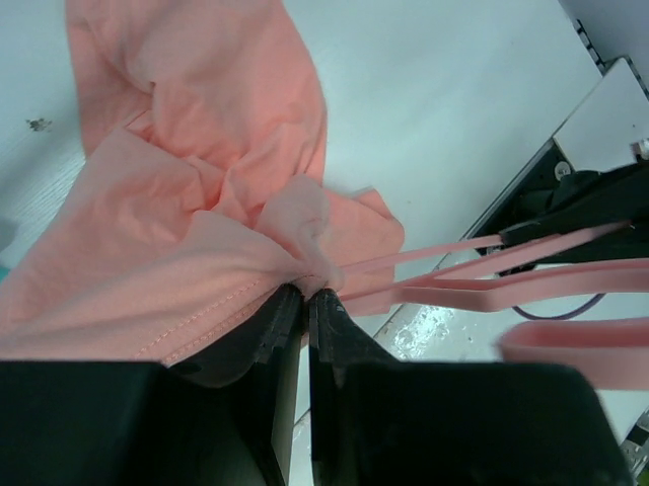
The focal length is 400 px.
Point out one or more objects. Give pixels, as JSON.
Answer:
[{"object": "t-shirt", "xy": [203, 233]}]

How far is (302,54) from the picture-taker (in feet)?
1.52

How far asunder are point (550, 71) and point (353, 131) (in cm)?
32.4

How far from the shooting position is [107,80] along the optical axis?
406mm

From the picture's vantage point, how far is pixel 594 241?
209mm

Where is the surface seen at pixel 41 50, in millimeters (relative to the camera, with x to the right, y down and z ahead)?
(-276, -197, 388)

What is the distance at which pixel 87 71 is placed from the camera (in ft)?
1.31

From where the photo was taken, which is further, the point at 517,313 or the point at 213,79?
the point at 517,313

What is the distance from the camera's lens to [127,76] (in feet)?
1.34

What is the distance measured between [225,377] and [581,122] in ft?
2.30

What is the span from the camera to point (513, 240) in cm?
24.1

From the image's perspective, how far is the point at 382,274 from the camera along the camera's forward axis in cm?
50.5

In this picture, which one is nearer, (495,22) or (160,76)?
(160,76)

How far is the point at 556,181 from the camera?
58.3 cm

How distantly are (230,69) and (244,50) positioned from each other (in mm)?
28

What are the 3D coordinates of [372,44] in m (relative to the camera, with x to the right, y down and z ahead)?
(0.065, -0.254, 0.488)

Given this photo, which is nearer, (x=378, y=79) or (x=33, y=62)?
(x=33, y=62)

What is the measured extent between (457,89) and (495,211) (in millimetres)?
176
